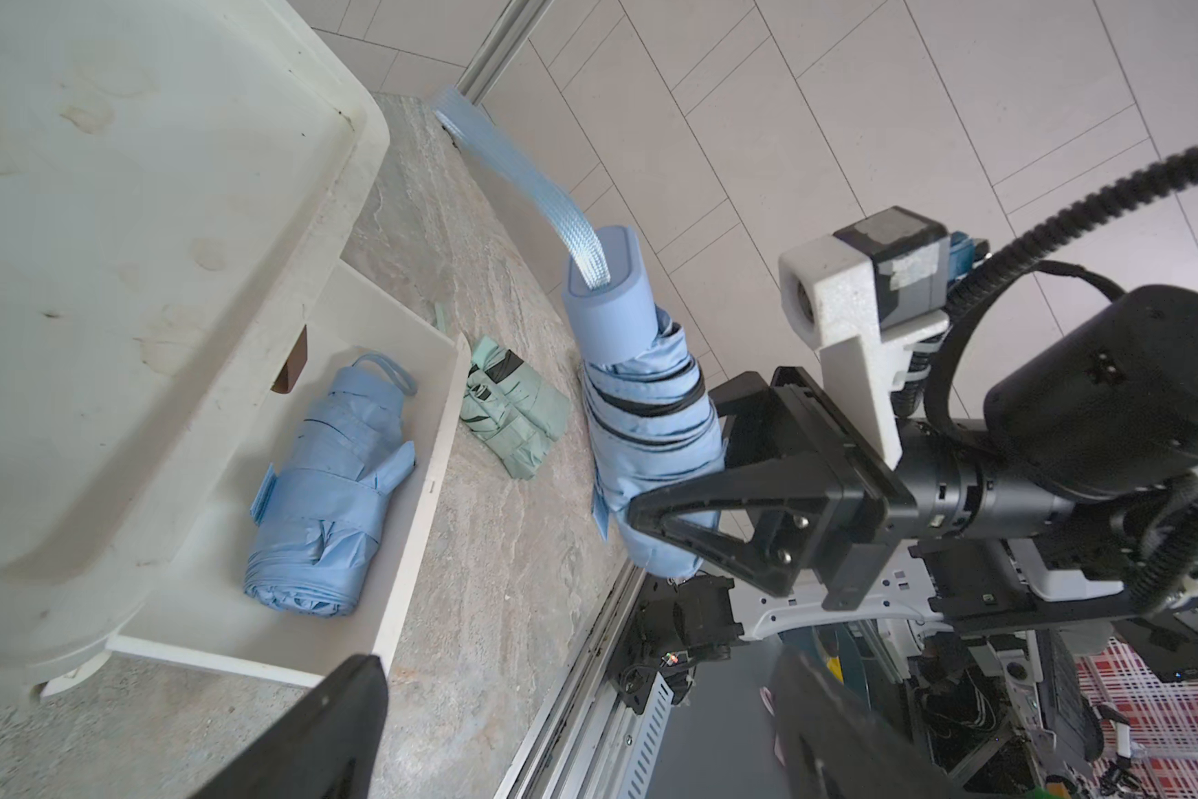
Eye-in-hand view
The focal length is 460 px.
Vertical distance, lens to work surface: 0.428 metres.
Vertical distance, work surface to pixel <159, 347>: 0.243 metres.
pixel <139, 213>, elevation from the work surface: 0.244 metres.
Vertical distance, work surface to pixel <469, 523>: 0.000 metres.
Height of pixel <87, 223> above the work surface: 0.244 metres.
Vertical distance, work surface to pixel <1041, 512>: 0.436 metres.
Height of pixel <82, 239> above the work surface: 0.244 metres.
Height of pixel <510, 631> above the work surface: 0.000 metres.
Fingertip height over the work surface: 0.352 metres.
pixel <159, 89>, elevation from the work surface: 0.248 metres.
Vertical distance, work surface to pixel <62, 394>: 0.243 metres.
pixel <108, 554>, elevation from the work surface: 0.254 metres.
